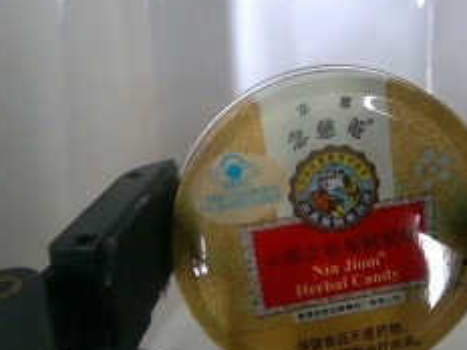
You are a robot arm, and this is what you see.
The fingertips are 3.2 in off the table.
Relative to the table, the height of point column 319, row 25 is 0.0 in.
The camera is 7.2 in above the table.
